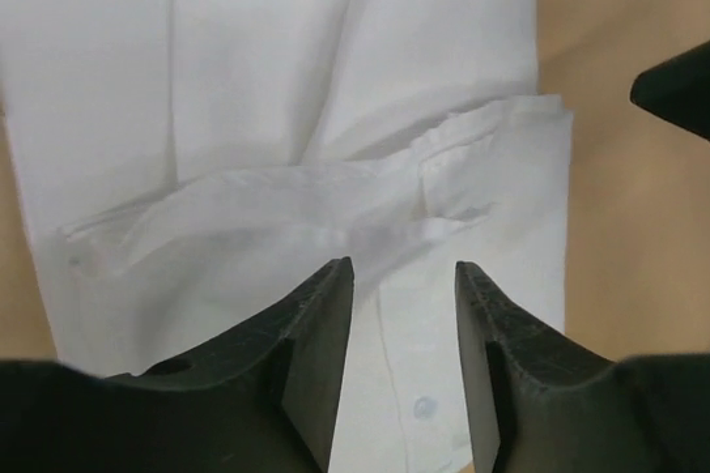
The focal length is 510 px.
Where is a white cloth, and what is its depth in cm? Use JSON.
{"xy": [202, 43], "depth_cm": 19.0}
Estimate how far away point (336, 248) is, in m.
0.225
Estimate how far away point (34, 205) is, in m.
0.162
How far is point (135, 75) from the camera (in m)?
0.177
